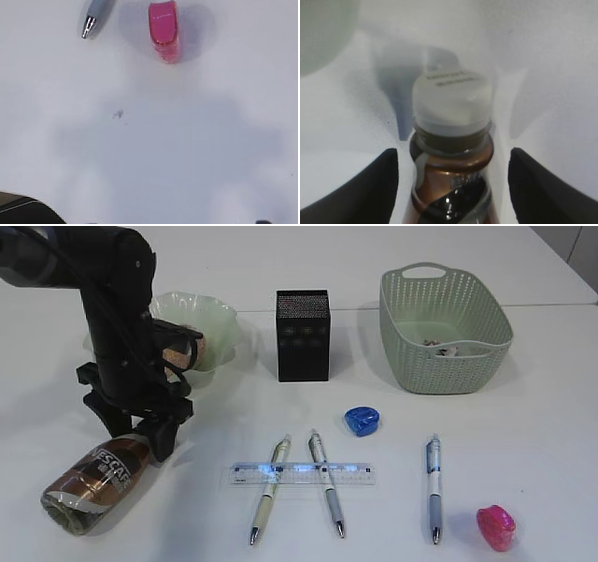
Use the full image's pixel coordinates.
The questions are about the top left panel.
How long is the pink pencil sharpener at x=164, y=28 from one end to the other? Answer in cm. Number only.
4.1
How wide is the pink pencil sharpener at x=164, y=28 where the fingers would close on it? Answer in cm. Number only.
1.9
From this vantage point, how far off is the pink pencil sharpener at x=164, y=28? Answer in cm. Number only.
26.3
